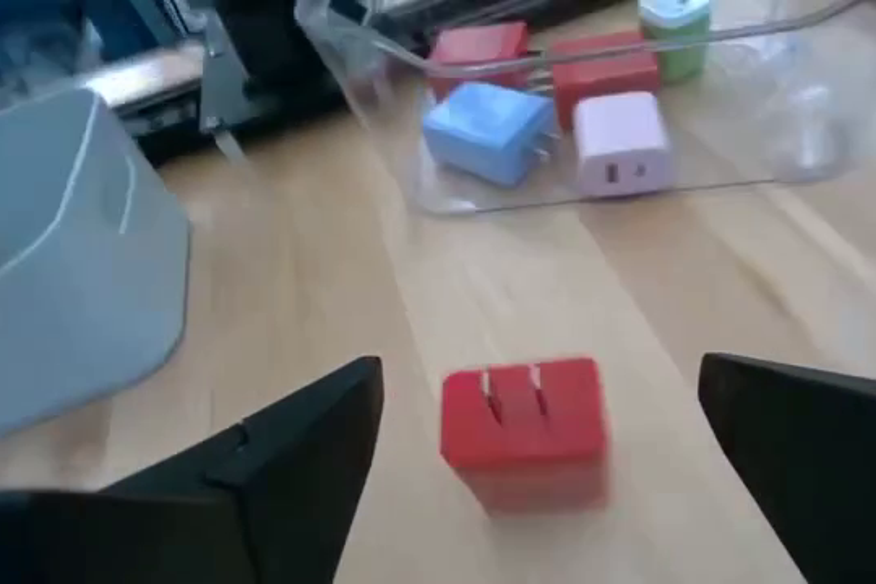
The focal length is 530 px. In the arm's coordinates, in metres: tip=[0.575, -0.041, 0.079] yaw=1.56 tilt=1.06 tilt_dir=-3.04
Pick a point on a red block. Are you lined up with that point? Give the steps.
Red block: at (523, 417)
Where the gripper would land if lowered straight down: (570, 453)
Gap right in the picture ~ -0.012 m
Gap up in the picture ~ 0.010 m
Picture right, in the arm's axes = (cos(yaw), sin(yaw)) = (cos(1.56), sin(1.56)) = (0.011, 1.000)
Picture up, in the arm's axes = (-sin(yaw), cos(yaw)) = (-1.000, 0.011)
Move = gap right * picture right + gap up * picture up = -0.012 * (0.011, 1.000) + 0.010 * (-1.000, 0.011) = (-0.010, -0.012) m
Target = tip + move = (0.575, -0.041) + (-0.010, -0.012) = (0.565, -0.053) m
Length of the move = sqrt((-0.010)**2 + (-0.012)**2) = 0.016 m
Lined up (within 0.02 m)? 0.016 < 0.02, so yes
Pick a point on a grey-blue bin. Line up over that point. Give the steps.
Grey-blue bin: at (64, 258)
Where the gripper would land if lowered straight down: (570, 453)
Gap right in the picture ~ -0.181 m
Gap up in the picture ~ 0.079 m
Picture right, in the arm's axes = (cos(yaw), sin(yaw)) = (cos(1.56), sin(1.56)) = (0.011, 1.000)
Picture up, in the arm's axes = (-sin(yaw), cos(yaw)) = (-1.000, 0.011)
Move = gap right * picture right + gap up * picture up = -0.181 * (0.011, 1.000) + 0.079 * (-1.000, 0.011) = (-0.081, -0.180) m
Target = tip + move = (0.575, -0.041) + (-0.081, -0.180) = (0.494, -0.221) m
Length of the move = sqrt((-0.081)**2 + (-0.180)**2) = 0.197 m
Lined up to begin with (within 0.02 m)? 0.197 >= 0.02, so no
